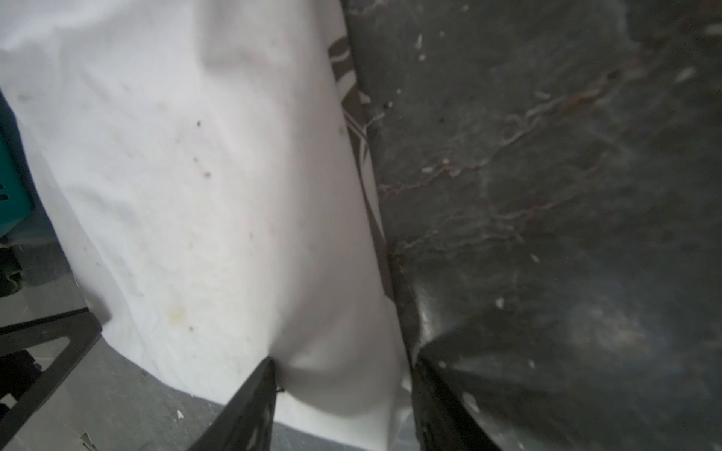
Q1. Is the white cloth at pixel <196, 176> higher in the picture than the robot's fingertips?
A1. Yes.

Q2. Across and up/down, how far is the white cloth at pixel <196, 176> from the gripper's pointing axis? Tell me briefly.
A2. Move 4.5 cm left and 6.5 cm up.

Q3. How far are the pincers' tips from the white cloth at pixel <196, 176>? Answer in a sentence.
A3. The distance from the fingertips to the white cloth at pixel <196, 176> is 8.1 cm.

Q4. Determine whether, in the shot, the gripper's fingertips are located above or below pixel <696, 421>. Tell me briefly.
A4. The gripper's fingertips appear above pixel <696, 421> in the shot.

